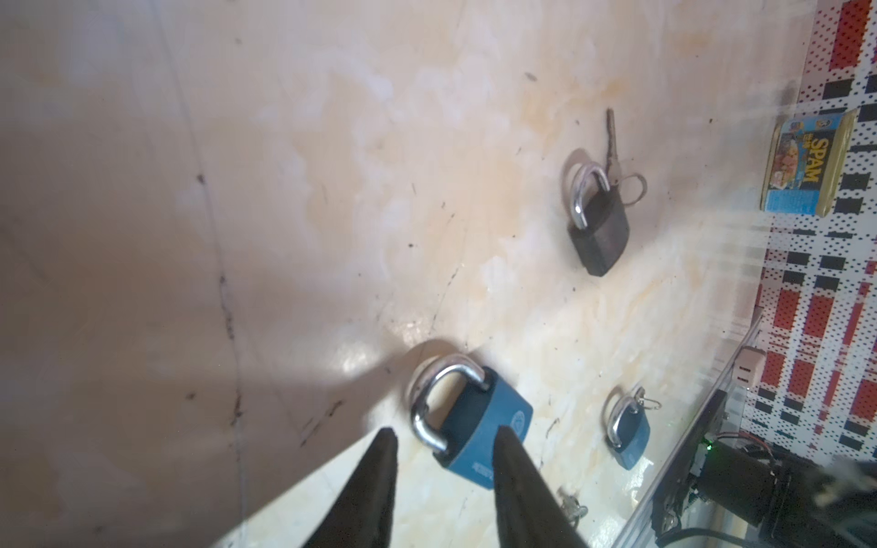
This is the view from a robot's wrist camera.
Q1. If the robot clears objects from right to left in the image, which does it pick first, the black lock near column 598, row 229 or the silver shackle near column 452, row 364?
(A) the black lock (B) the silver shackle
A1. A

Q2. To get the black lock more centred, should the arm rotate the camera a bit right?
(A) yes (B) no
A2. A

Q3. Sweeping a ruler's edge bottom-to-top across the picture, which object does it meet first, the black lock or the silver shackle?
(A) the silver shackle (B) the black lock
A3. A

